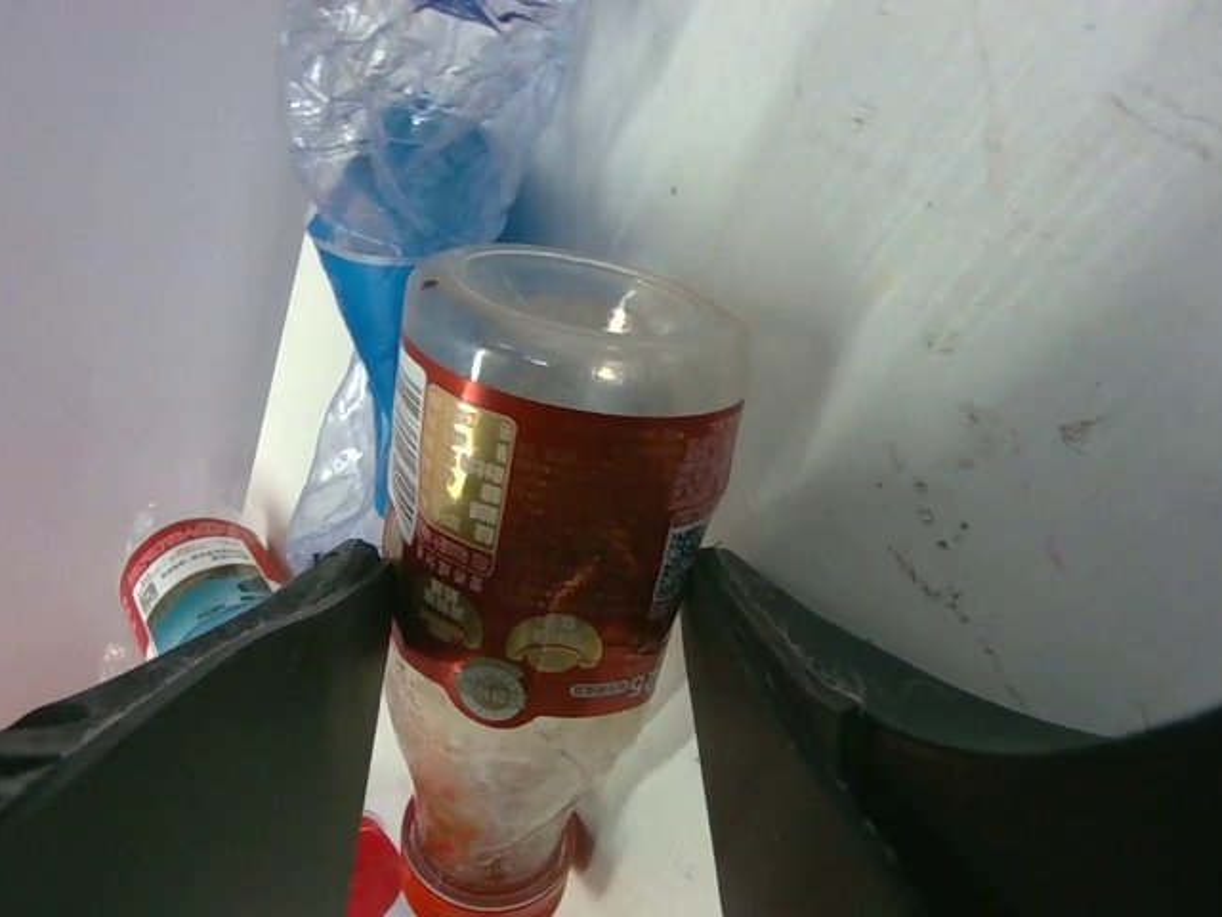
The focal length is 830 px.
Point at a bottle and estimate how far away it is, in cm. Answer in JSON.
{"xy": [569, 362], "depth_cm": 10.4}
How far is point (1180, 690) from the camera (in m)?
0.095
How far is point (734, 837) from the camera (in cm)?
11.1
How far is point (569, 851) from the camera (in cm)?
18.1
